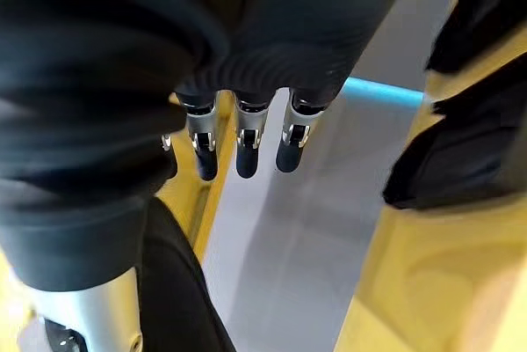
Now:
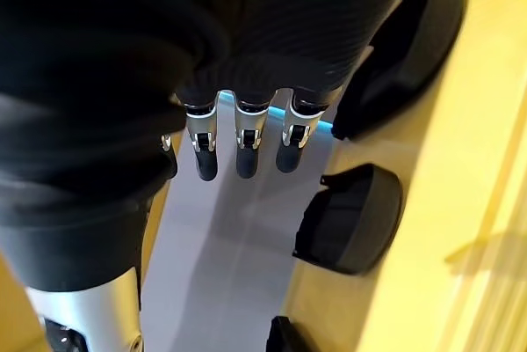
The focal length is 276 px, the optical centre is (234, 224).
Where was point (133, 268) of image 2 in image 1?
on the gripper
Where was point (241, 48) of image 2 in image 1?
on the gripper
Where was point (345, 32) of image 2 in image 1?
on the gripper
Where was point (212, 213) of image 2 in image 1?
[263, 195]
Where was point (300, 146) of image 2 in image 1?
on the gripper
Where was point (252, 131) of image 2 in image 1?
on the gripper
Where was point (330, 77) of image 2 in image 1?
on the gripper
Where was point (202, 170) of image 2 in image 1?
on the gripper
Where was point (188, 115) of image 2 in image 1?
on the gripper
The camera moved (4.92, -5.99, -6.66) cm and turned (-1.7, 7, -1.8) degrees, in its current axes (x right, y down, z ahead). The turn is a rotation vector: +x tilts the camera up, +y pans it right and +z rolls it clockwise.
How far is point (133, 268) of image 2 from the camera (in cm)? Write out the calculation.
Match in image 1: it moves with the camera, so can't triangulate
Depth by eye ≈ 6.9 cm
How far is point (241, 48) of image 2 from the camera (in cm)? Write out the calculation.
Match in image 1: it moves with the camera, so can't triangulate
Depth by eye ≈ 6.9 cm
